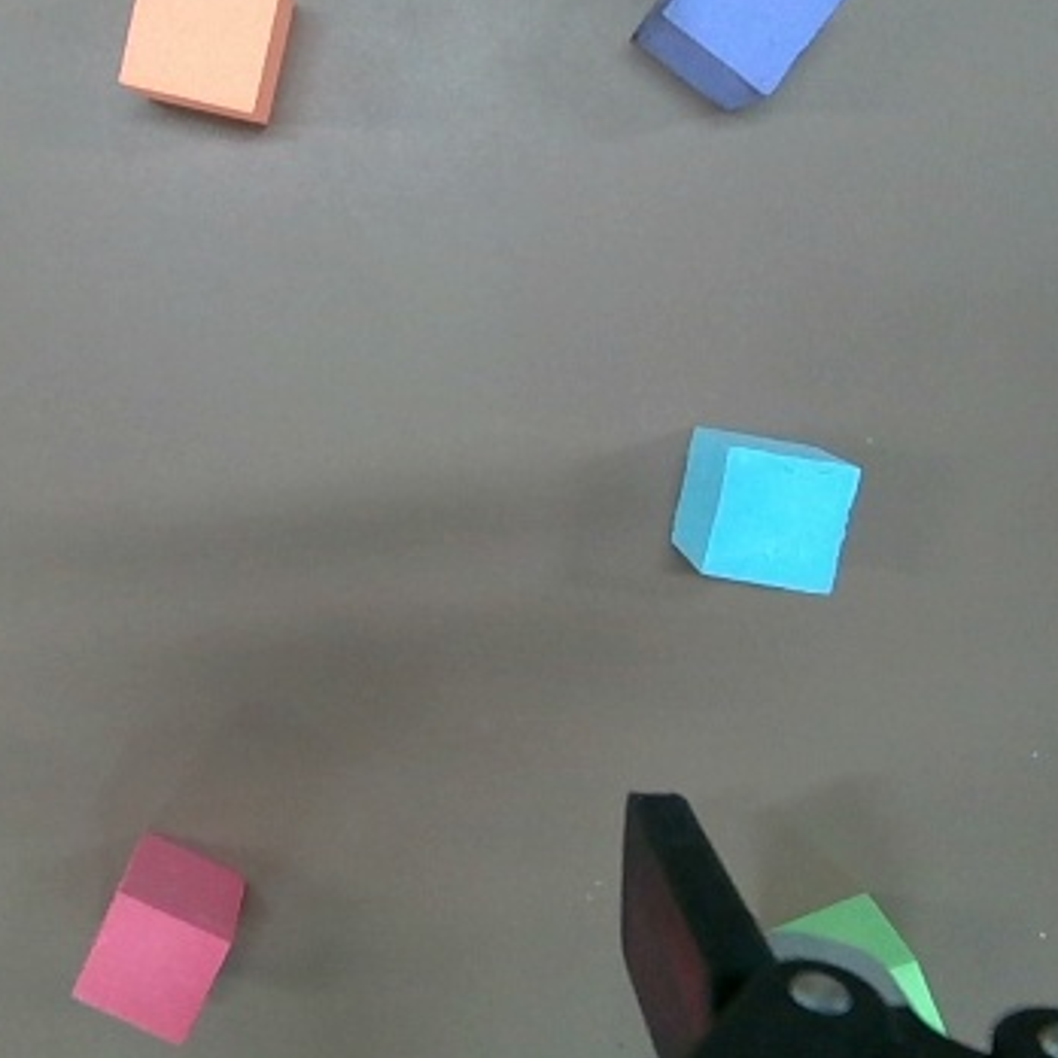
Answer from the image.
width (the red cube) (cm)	6
